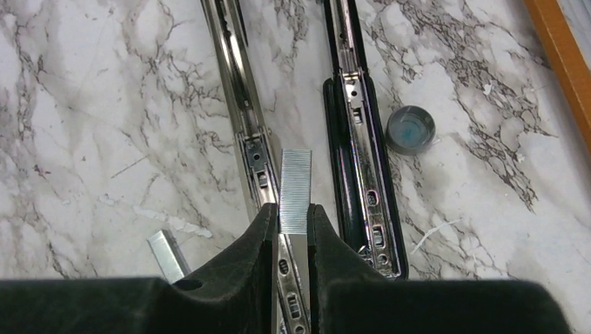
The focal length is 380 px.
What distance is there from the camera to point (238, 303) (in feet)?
0.199

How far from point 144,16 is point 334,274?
11.87 inches

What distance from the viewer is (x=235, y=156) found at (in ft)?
0.898

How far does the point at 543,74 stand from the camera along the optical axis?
271mm

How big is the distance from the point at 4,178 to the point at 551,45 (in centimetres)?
40.4

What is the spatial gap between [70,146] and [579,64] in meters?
0.367

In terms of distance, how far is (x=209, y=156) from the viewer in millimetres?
276

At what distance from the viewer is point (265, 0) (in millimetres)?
304

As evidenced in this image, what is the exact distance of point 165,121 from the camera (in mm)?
285

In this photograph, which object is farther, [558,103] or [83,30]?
[83,30]

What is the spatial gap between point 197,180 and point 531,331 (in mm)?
258

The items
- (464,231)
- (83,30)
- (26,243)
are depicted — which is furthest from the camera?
(83,30)

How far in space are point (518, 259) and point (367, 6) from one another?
0.707 feet

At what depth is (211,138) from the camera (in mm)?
279

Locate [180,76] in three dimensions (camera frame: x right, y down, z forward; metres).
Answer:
(-0.088, -0.070, 0.293)

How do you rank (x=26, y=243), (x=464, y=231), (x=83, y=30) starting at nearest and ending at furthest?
(x=464, y=231)
(x=26, y=243)
(x=83, y=30)

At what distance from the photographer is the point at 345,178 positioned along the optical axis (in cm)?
24.8

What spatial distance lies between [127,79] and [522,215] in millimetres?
305

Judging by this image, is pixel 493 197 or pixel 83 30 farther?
pixel 83 30

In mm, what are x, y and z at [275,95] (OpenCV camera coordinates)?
(-15, -54, 283)

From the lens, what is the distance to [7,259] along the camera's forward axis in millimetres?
270

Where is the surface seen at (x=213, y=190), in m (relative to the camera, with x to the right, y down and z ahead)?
(-0.058, 0.016, 0.270)

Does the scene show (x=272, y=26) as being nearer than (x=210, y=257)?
No
